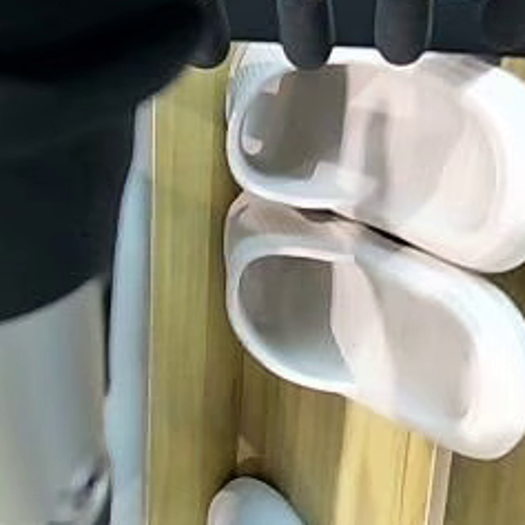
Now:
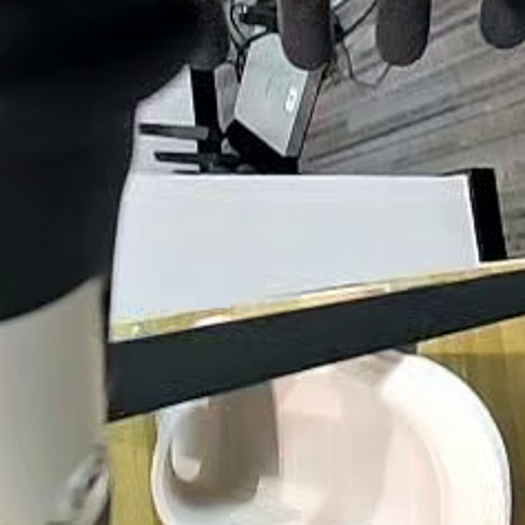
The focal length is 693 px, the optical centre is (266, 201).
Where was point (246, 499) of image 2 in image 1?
[302, 177]
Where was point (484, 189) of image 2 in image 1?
out of view
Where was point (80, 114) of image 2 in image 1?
on the gripper
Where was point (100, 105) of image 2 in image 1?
on the gripper
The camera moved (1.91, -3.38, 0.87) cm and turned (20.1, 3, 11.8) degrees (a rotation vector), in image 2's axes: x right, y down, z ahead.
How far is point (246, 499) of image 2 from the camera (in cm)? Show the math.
Match in image 1: (302, 177)
Lens distortion: small
With the camera's turn undone = (302, 177) rotated by (-20.1, -3, -11.8) degrees = (287, 422)
Shift in y = 422 - 499 = -77 px
Pixels from centre = 422 - 201 = 221 px
Depth = (focal length * move down - pixels from centre * move ahead) / shift = (693 * (-3.38) - 221 * 0.87) / (-77) = (-2342.34 - 192.27) / (-77) = -2534.61 / (-77) = 32.9 cm
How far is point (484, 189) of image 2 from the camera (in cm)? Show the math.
Match in image 1: out of view, so can't triangulate
Depth by eye: about 80.5 cm
